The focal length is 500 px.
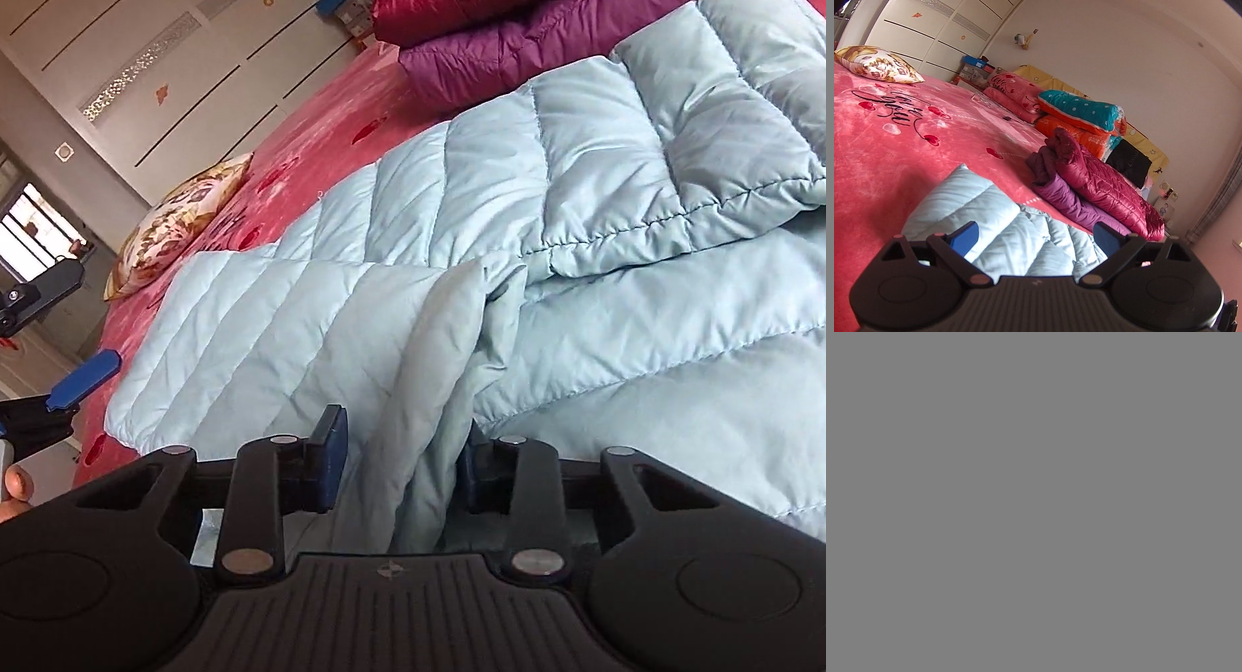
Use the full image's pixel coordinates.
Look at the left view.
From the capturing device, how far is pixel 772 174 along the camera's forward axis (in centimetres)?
11.1

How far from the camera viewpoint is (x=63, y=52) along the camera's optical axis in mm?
1603

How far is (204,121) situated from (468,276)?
2436 mm

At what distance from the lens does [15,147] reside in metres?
1.910

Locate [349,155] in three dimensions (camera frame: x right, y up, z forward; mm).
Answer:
(-69, 196, 511)

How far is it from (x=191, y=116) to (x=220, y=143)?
0.206 meters

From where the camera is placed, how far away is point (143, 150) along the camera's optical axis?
1.960 meters

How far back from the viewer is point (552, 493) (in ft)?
0.258

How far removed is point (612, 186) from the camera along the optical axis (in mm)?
158

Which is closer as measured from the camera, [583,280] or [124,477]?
[124,477]

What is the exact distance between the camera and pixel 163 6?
181.7 cm

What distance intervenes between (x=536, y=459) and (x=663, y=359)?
0.198ft

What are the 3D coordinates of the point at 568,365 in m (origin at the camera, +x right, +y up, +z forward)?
(0.046, -0.009, 0.142)

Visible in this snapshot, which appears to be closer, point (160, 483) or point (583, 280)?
point (160, 483)

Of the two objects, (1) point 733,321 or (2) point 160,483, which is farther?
(1) point 733,321

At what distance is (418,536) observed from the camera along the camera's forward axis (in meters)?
0.115

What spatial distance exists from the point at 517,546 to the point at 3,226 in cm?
401.5
